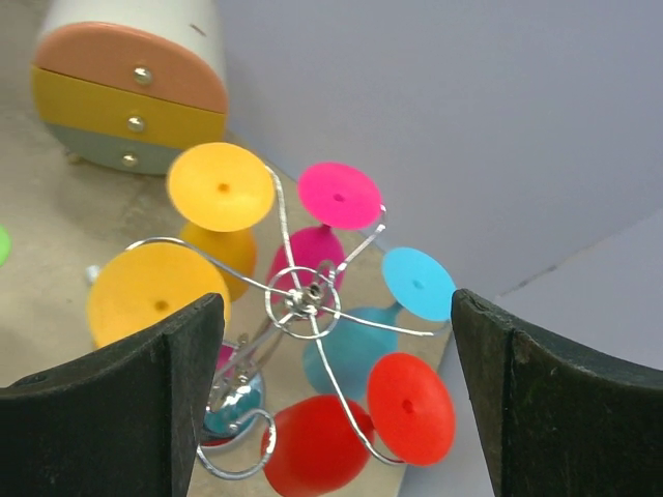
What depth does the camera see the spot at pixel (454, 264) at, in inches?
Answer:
31.4 inches
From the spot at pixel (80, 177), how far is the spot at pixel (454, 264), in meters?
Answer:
0.656 meters
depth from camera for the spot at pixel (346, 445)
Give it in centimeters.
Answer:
30.9 centimeters
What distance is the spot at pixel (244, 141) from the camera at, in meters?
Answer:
0.807 meters
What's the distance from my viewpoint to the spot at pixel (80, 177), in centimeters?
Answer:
59.9 centimeters
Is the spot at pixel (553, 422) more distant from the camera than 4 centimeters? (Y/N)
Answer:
Y
